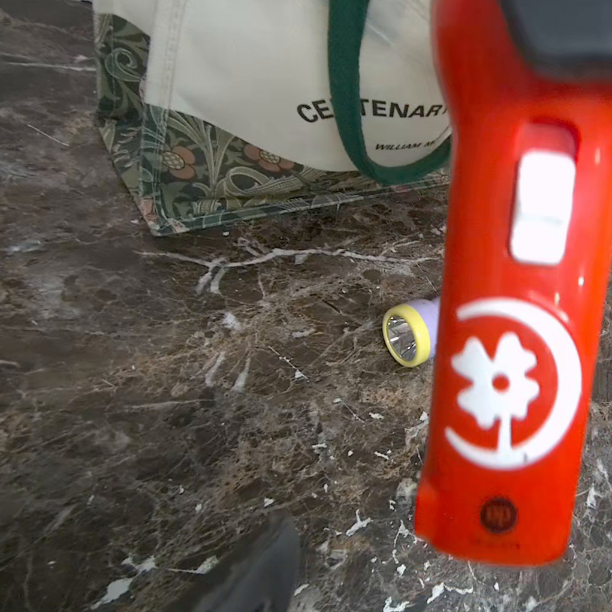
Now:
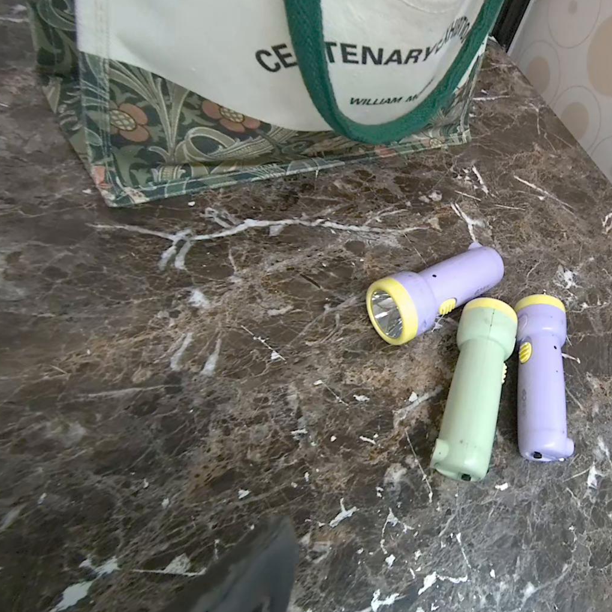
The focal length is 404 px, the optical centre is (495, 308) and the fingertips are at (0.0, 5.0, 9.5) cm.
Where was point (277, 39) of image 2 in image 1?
[317, 96]
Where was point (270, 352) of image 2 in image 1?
[294, 371]
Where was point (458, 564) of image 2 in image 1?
[464, 576]
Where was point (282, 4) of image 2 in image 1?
[326, 69]
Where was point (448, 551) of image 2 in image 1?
[455, 563]
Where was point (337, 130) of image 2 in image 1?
[363, 171]
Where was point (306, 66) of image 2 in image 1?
[342, 119]
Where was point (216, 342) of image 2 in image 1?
[245, 361]
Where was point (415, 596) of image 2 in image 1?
[424, 604]
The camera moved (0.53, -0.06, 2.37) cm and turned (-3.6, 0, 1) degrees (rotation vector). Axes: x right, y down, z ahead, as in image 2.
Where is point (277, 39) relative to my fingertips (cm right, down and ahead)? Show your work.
Match in image 1: (317, 96)
Lens distortion: small
Without the rotation = (317, 96) rotated by (3.6, 0, -1) degrees = (307, 66)
Shift in x = 307 - 277 = 30 px
Pixels from centre = 307 - 495 = -188 px
Depth = (focal length * move right - pixels from centre * move ahead) / shift = (404 * 0.53 - (-188) * 2.37) / 30 = (214.12 - (-445.56)) / 30 = 659.68 / 30 = 22.0 cm
Right of the camera: about -11.9 cm
Down from the camera: about -13.8 cm
Offset = (right, down, depth) - fingertips = (-11.9, -13.8, 22.0) - (0.0, 5.0, 9.5) = (-11.9, -18.8, 12.5) cm
Would closing now pinch that exact spot? no
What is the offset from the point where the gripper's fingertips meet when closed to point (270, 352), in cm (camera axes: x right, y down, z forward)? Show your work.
Match in image 1: (294, 371)
Lens distortion: small
Without the rotation = (294, 371) rotated by (3.6, 0, -1) degrees = (297, 349)
Shift in x = 297 - 270 = 27 px
Pixels from centre = 297 - 495 = -198 px
Depth = (focal length * move right - pixels from centre * move ahead) / shift = (404 * 0.53 - (-198) * 2.37) / 27 = (214.12 - (-469.26)) / 27 = 683.38 / 27 = 25.3 cm
Right of the camera: about -14.1 cm
Down from the camera: about 2.6 cm
Offset = (right, down, depth) - fingertips = (-14.1, 2.6, 25.3) - (0.0, 5.0, 9.5) = (-14.1, -2.4, 15.8) cm
Would closing now pinch that exact spot? no
